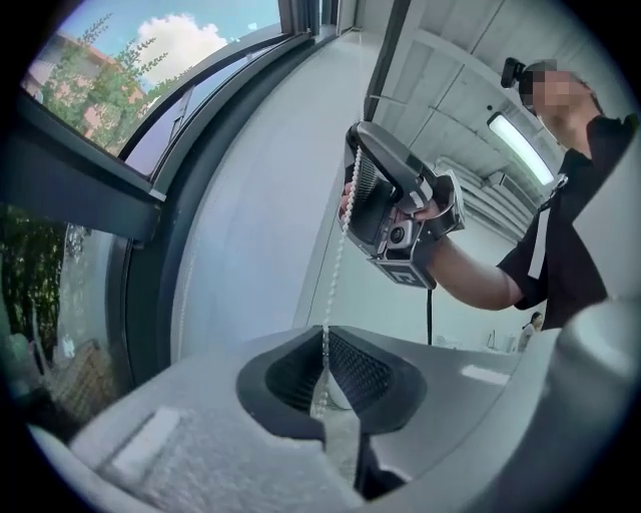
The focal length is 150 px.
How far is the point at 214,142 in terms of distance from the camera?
0.684 ft

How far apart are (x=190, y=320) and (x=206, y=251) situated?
0.124 metres

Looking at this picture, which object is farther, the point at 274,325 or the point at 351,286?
the point at 351,286

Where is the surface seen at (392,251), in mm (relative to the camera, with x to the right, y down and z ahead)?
(77, -3, 149)

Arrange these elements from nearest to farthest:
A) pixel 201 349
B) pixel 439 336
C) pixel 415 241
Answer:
pixel 415 241 → pixel 201 349 → pixel 439 336

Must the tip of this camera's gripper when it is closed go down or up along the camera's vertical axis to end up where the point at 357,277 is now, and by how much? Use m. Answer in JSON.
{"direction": "down", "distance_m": 0.173}

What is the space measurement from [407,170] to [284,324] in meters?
0.235

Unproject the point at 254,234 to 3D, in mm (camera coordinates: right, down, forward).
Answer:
(-97, -30, 218)

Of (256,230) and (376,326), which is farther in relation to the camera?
(376,326)

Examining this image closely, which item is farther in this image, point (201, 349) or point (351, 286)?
point (351, 286)

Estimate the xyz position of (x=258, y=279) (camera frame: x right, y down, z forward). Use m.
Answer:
(-0.087, 0.035, 0.209)

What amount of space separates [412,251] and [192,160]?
355 mm

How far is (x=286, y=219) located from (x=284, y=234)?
0.023 m

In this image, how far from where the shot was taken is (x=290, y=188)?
8.86 inches

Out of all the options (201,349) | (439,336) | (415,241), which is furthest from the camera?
(439,336)

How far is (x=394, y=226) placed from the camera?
0.146 m

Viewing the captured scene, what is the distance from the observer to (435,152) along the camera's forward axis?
133.8 cm

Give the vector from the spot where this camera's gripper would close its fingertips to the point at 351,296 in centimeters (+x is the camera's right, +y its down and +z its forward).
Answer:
(31.7, 36.5, 137.6)

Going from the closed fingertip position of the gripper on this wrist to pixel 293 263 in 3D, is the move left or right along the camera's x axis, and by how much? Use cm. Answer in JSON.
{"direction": "left", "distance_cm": 4.3}

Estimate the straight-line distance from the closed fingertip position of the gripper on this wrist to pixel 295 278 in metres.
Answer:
0.107

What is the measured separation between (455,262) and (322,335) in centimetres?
19.5

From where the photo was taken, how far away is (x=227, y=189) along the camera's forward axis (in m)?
0.227

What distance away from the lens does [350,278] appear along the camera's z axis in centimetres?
150.4

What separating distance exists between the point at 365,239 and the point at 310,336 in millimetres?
119

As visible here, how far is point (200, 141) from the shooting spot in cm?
19.5

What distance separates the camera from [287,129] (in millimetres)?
240

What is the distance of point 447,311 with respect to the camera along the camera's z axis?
1.446 m
